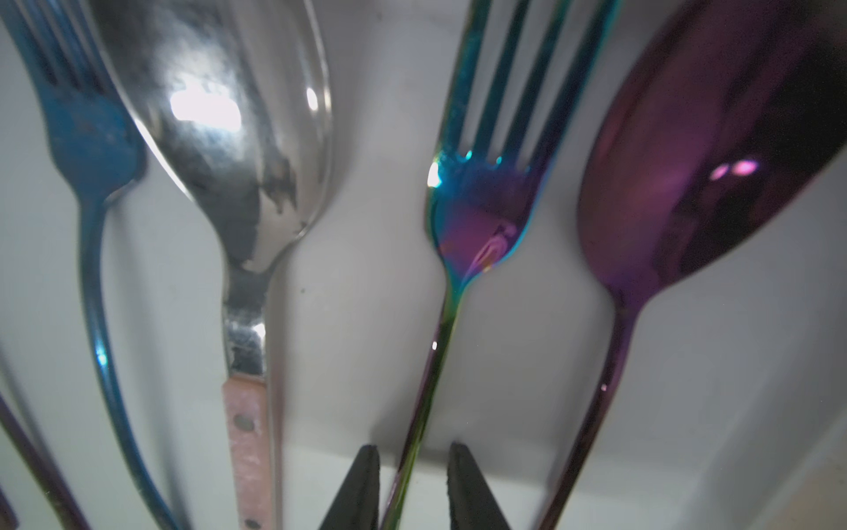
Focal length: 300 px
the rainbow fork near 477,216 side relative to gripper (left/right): right
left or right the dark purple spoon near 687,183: right
